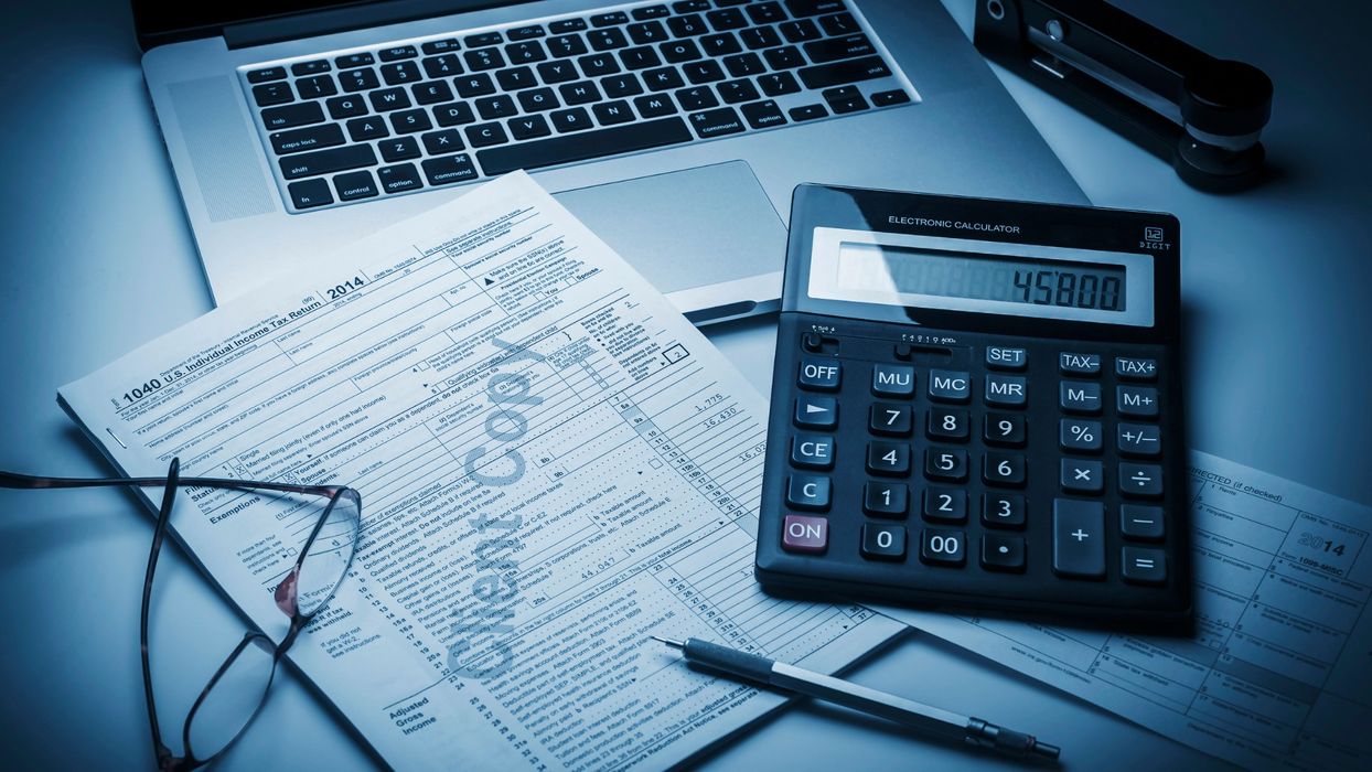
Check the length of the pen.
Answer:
About 14.1 cm
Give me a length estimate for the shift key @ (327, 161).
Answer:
About 3.9 cm
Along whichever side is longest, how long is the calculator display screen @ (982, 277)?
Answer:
About 12.9 cm
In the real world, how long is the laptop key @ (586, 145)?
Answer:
About 8.8 cm
